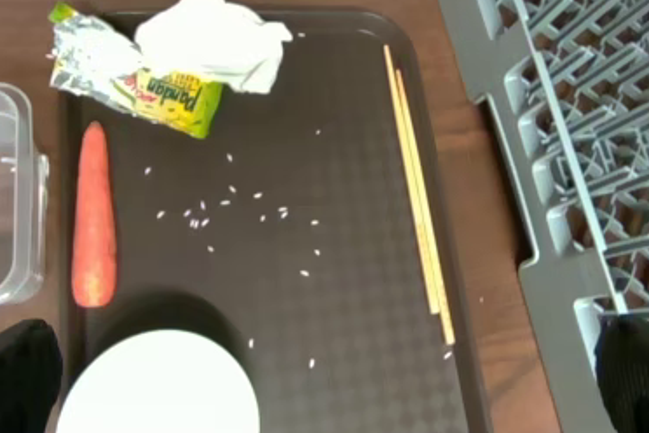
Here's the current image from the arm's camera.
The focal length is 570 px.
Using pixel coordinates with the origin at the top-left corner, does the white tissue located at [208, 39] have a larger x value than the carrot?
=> yes
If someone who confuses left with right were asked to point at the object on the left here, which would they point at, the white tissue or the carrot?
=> the white tissue
